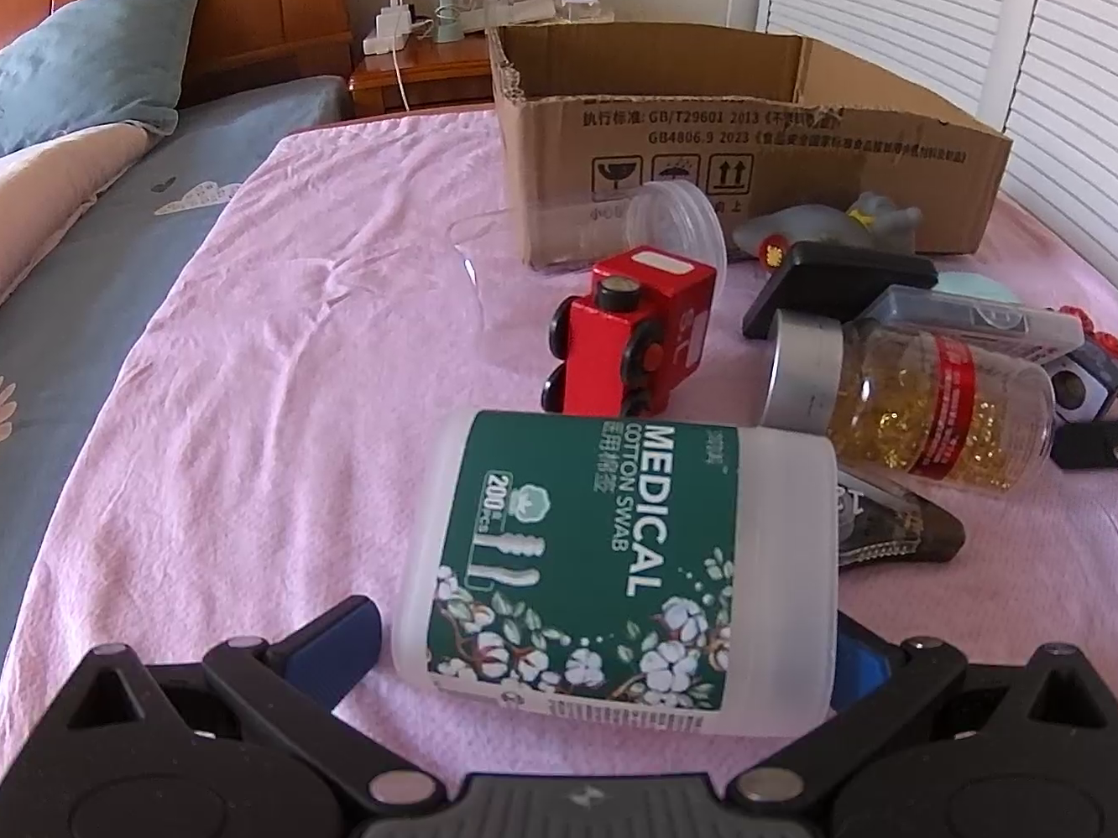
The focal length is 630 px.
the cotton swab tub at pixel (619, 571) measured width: 8.0cm
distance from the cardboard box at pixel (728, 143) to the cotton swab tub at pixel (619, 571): 19.1cm
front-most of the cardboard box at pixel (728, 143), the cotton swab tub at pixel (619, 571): the cotton swab tub
